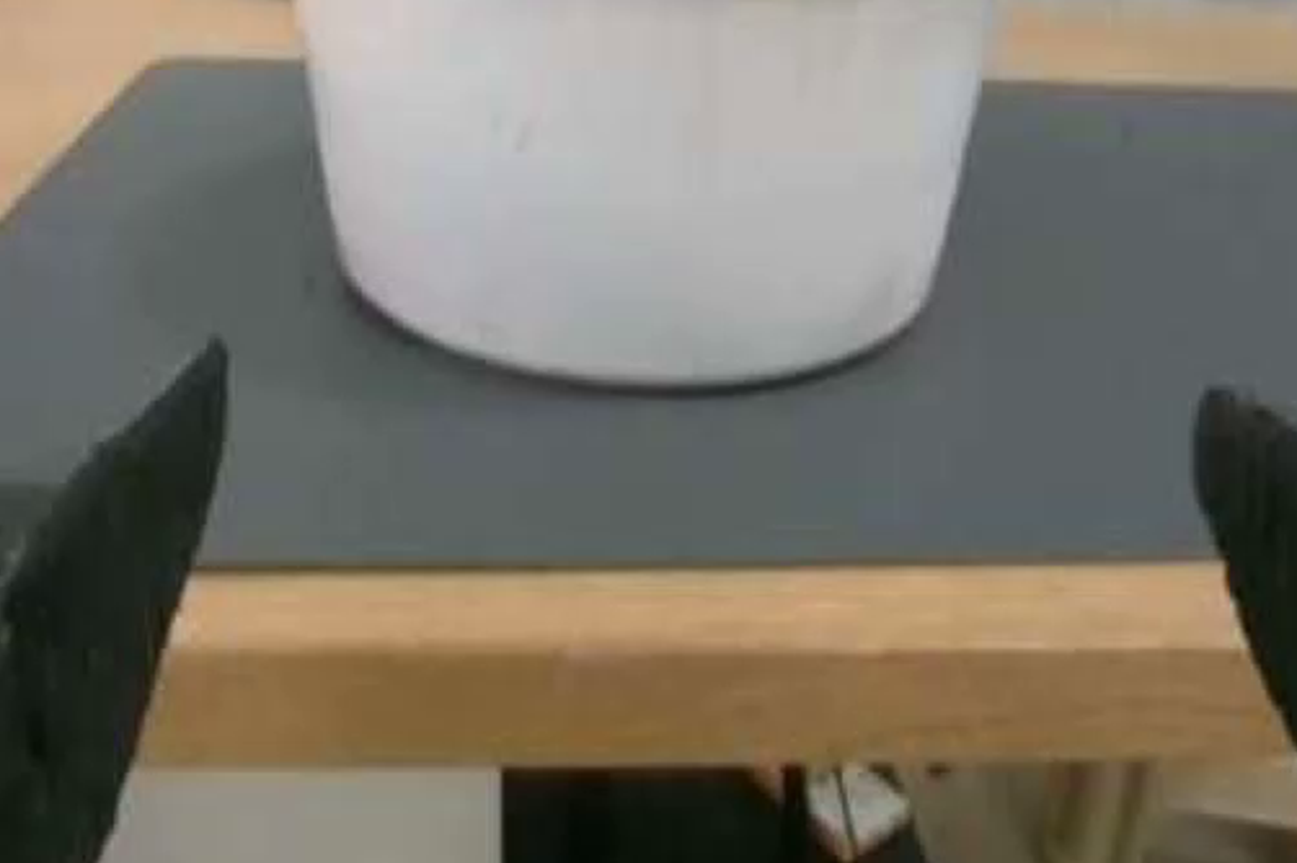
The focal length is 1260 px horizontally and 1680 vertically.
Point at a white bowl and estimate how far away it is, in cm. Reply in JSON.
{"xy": [649, 81], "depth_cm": 31.3}
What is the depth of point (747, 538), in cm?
30.7
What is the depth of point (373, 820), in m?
1.093
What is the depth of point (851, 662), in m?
0.286
